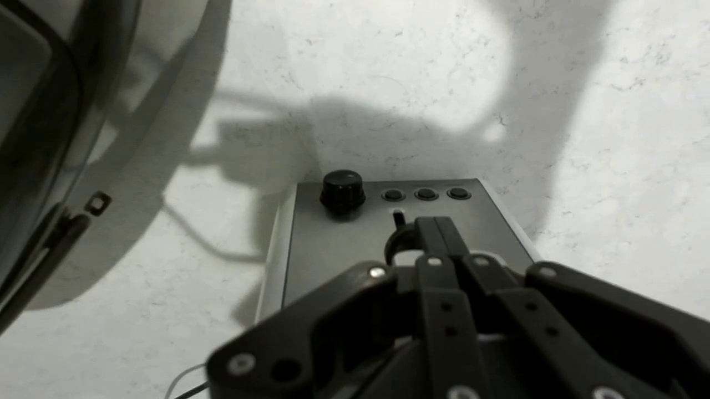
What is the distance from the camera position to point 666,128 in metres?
0.310

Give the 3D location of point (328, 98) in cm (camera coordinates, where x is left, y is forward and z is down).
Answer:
(2.0, 28.0, -7.0)

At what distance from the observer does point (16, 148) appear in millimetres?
111

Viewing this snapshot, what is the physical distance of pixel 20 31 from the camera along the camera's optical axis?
0.094m

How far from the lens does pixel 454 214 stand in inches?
9.84

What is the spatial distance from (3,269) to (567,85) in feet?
1.070

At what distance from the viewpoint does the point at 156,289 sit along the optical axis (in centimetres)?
35.5

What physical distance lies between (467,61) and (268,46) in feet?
0.431

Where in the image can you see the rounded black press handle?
(397, 239)

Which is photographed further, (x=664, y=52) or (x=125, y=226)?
(x=125, y=226)

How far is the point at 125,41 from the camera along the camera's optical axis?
0.123 m

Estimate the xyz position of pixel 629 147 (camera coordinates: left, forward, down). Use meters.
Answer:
(-0.211, 0.316, -0.041)

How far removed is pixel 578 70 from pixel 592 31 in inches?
0.99

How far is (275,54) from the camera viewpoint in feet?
0.859

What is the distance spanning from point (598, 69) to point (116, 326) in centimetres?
44.9

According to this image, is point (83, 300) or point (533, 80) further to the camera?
point (83, 300)

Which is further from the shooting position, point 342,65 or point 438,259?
point 342,65

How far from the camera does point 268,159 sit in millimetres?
300
